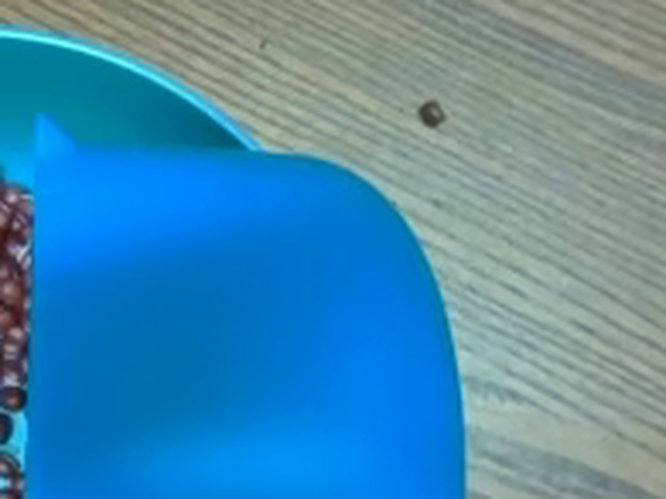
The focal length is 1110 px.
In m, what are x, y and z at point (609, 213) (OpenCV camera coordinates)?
(0.074, -0.009, 0.339)

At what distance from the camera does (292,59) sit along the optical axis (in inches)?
13.16

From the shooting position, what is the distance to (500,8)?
1.133ft

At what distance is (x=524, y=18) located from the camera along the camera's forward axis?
346 millimetres

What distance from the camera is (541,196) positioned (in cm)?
33.7

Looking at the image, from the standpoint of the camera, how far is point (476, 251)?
332mm

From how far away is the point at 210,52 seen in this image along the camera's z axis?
0.33m

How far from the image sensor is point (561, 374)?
32.9cm

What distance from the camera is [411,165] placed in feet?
1.09

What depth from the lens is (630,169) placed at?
0.34 m
